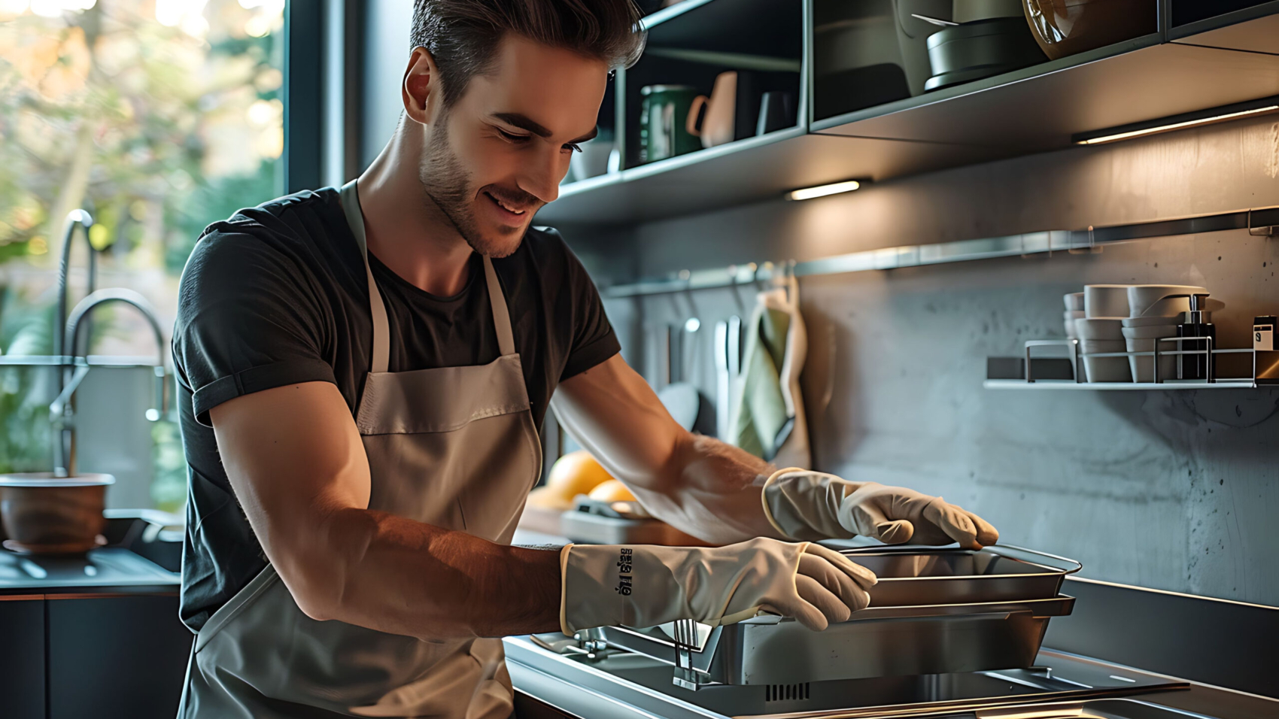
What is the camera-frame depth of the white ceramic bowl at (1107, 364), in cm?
141.0
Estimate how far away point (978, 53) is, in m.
1.310
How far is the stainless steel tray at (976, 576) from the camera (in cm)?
115.4
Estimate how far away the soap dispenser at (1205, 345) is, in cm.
132.3
